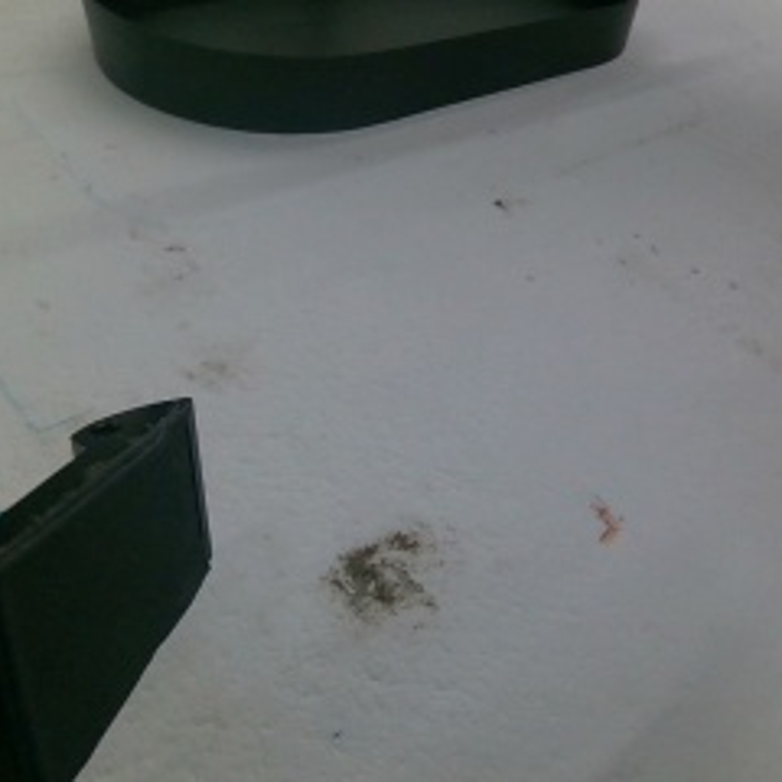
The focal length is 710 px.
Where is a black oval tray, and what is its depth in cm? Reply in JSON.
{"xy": [278, 66], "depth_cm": 25.7}
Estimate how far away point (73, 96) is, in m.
0.276
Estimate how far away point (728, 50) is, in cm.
43.1
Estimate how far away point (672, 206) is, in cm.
28.6
